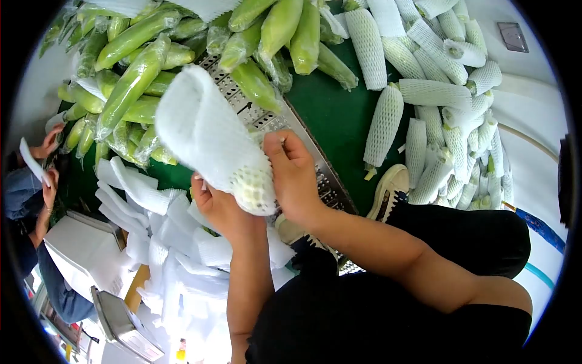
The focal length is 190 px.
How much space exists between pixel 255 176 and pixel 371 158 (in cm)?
34.2

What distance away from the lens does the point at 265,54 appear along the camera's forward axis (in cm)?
23.5

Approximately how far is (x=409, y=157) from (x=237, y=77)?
19.62 inches

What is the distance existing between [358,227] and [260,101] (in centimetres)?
29.5

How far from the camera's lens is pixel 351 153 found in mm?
478

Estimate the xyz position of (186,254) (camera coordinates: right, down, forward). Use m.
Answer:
(-0.284, 0.201, 0.436)

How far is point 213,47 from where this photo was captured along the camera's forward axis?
0.748 ft

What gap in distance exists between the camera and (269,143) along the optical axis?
0.760ft

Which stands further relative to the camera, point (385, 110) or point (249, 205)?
point (385, 110)

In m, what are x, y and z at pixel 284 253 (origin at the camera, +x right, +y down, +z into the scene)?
(-0.012, 0.184, 0.460)

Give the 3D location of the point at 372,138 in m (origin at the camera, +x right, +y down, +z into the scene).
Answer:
(0.209, -0.109, 0.425)

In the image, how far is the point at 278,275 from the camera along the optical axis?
470mm

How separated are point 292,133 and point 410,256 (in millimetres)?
266

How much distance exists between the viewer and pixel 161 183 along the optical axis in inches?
16.80

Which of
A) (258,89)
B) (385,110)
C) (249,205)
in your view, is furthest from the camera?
(385,110)

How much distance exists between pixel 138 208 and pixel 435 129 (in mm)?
904

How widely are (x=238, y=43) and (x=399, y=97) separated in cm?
38.3

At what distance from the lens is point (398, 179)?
460 millimetres

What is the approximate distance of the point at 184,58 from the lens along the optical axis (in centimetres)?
24.3

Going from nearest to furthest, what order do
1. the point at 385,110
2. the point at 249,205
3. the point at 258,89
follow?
the point at 249,205 → the point at 258,89 → the point at 385,110

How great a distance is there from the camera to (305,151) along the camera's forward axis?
9.83 inches
